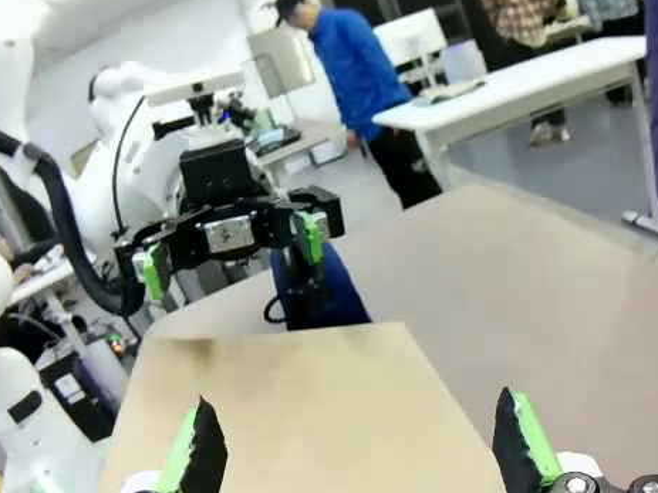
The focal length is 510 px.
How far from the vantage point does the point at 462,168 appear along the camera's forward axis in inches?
152.08

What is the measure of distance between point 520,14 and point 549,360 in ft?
12.219

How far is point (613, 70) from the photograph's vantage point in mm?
1571

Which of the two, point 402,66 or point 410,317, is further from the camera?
point 402,66

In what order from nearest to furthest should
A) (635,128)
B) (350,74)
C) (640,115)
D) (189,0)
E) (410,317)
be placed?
1. (410,317)
2. (640,115)
3. (350,74)
4. (635,128)
5. (189,0)

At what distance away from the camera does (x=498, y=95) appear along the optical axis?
1.500 m

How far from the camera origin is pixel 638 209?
2267 millimetres

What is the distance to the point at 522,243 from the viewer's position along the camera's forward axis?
57.8 centimetres

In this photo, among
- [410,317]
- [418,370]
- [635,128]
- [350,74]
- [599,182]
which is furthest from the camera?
[635,128]

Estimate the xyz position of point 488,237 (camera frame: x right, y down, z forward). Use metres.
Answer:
(0.200, -0.011, 0.630)

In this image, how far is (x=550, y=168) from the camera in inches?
126.70

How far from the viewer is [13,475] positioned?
59.1cm

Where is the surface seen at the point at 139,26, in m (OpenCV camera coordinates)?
(-2.184, -2.529, 5.315)

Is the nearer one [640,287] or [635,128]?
[640,287]

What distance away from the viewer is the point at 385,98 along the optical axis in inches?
85.68

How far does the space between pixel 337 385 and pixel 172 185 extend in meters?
0.232

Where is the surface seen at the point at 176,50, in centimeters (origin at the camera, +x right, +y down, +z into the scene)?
(-175.5, -224.8, 548.5)

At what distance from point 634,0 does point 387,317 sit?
3.993m

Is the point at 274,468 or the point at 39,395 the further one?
the point at 39,395

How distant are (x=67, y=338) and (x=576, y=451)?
7.561 feet

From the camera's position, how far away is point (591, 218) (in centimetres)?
238.6

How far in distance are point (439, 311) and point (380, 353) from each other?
0.677 feet

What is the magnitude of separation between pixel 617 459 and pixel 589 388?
74 millimetres
